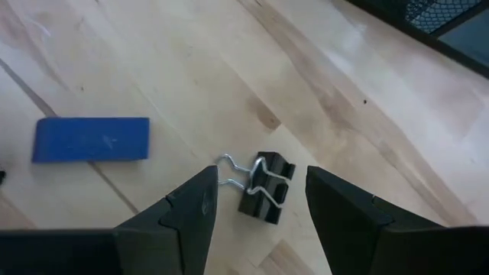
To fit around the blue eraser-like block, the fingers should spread 2.0 centimetres.
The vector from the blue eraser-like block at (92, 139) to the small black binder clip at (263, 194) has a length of 8.4 centimetres.
